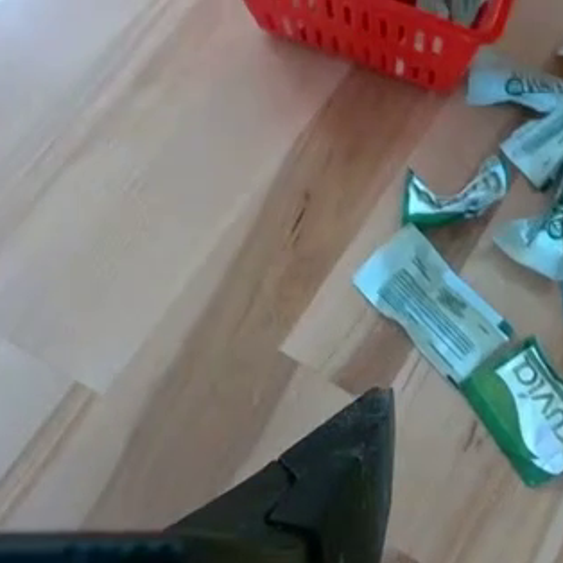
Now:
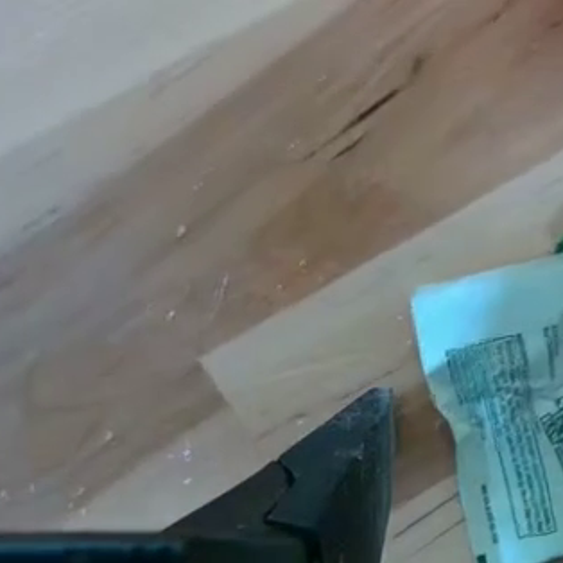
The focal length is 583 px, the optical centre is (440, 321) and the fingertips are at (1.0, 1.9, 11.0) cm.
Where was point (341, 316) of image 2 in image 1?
[328, 303]
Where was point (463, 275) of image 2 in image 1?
[367, 258]
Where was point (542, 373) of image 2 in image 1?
[424, 281]
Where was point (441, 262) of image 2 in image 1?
[357, 261]
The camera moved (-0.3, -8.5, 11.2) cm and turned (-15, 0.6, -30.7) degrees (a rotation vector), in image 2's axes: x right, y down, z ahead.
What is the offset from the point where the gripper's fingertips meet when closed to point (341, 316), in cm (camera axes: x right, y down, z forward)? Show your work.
Same point in image 1: (328, 303)
Lens distortion: small
With the camera's turn undone = (328, 303) rotated by (15, -0.6, 30.7) degrees = (384, 92)
Disparity in y = 92 - 316 = -224 px
Pixels from centre = 92 - 321 = -229 px
Depth = (focal length × move down - pixels from centre × move ahead) / disparity = (583 × (-8.5) - (-229) × 11.2) / (-224) = (-4955.5 - (-2564.8)) / (-224) = -2390.7 / (-224) = 10.7 cm
Right of the camera = (x - centre x) × depth / focal length = (341 - 440) × 10.7 / 583 = -1.8 cm
Down from the camera = (y - centre y) × depth / focal length = (316 - 321) × 10.7 / 583 = -0.1 cm
Offset = (right, down, depth) - fingertips = (-1.8, -0.1, 10.7) - (1.0, 1.9, 11.0) = (-2.8, -2.0, -0.3) cm
If I closed now, would that point be between the fingertips? no
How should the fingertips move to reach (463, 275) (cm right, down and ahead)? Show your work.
Same point in image 1: (367, 258)
Lens distortion: small
With the camera's turn undone = (367, 258) rotated by (15, -0.6, 30.7) degrees = (443, 69)
Disparity in y = 69 - 275 = -206 px
Pixels from centre = 69 - 321 = -252 px
Depth = (focal length × move down - pixels from centre × move ahead) / disparity = (583 × (-8.5) - (-252) × 11.2) / (-206) = (-4955.5 - (-2822.4)) / (-206) = -2133.1 / (-206) = 10.4 cm
Right of the camera = (x - centre x) × depth / focal length = (463 - 440) × 10.4 / 583 = 0.4 cm
Down from the camera = (y - centre y) × depth / focal length = (275 - 321) × 10.4 / 583 = -0.8 cm
Offset = (right, down, depth) - fingertips = (0.4, -0.8, 10.4) - (1.0, 1.9, 11.0) = (-0.6, -2.7, -0.6) cm
If I closed now, would that point be between the fingertips? no
